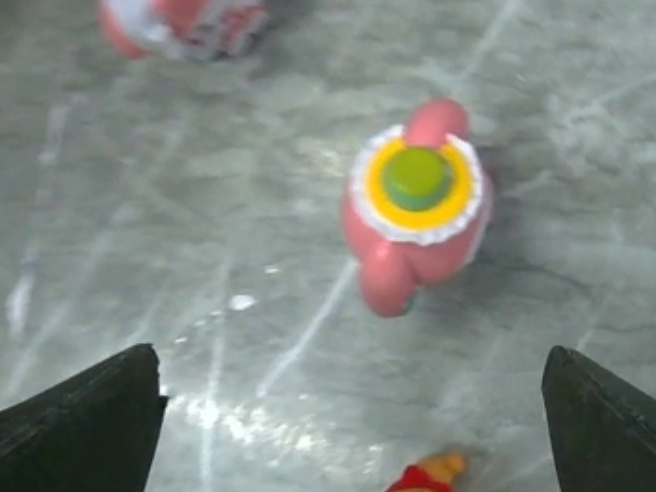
Q1. What distance separates the spot at pixel (168, 173) from the camera?
A) 26.1cm B) 13.3cm C) 36.5cm D) 18.6cm
A1. A)

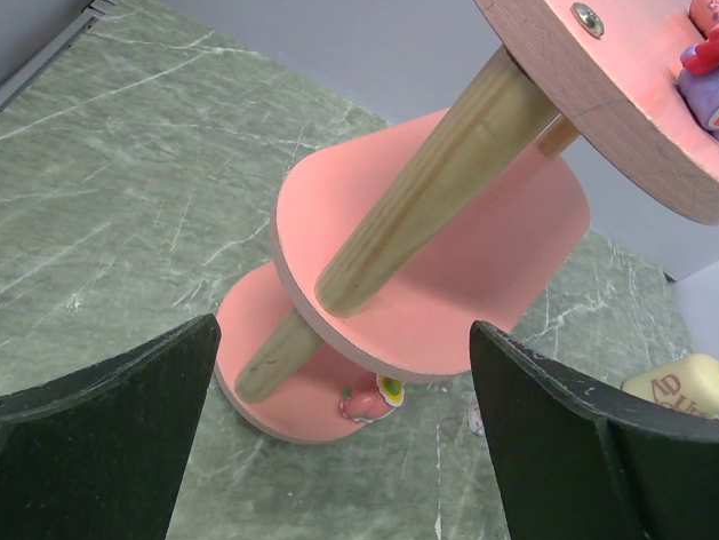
Q2. What distance separates the spot at pixel (454, 381) from the camera?
A) 51.5cm B) 13.0cm C) 25.9cm D) 6.5cm
A2. A)

